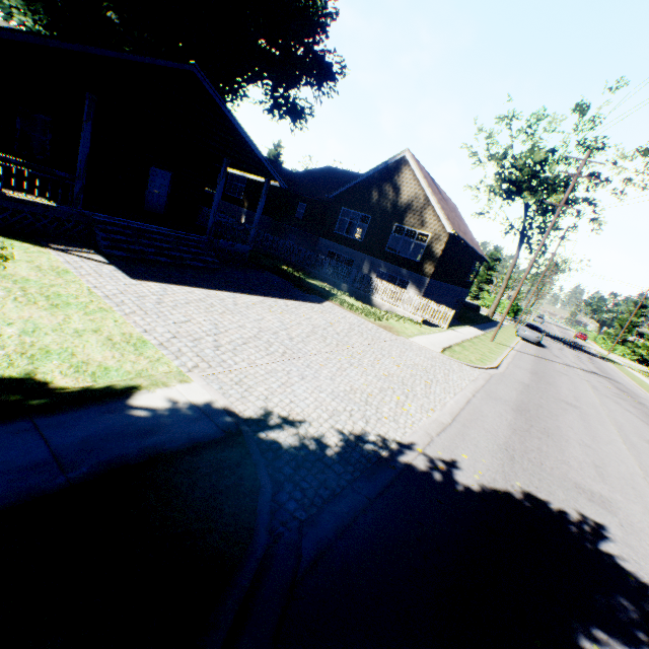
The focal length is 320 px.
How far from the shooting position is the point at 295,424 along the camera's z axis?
5.29 m

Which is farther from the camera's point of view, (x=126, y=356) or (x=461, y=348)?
(x=461, y=348)

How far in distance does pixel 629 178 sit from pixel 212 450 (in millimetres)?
41661

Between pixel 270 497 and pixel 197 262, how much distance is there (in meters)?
12.6

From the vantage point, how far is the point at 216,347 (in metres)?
7.07

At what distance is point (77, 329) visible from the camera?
5891 mm

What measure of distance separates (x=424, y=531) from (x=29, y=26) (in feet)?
109

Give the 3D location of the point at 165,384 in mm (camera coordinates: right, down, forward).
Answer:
(-2468, 938, 5047)

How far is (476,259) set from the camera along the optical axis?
31406 millimetres

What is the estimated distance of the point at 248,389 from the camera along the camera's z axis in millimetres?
5812

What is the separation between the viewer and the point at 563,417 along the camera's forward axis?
36.1 ft

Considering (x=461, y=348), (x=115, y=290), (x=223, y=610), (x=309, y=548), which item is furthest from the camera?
(x=461, y=348)

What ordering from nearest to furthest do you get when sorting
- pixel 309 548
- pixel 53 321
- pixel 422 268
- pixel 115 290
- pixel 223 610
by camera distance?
pixel 223 610
pixel 309 548
pixel 53 321
pixel 115 290
pixel 422 268

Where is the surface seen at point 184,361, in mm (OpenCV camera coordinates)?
(-2622, 691, 6059)

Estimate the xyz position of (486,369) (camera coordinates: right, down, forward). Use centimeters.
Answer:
(683, 191, 1370)

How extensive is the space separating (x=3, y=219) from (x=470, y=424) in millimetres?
15332

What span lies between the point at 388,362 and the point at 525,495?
4.93 meters

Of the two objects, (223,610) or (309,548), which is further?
(309,548)

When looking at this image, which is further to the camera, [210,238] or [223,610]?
[210,238]

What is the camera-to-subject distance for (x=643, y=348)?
43.2 meters

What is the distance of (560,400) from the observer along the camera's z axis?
13.2m

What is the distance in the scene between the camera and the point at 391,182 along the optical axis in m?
24.2

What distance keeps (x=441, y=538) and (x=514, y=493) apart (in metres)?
2.39
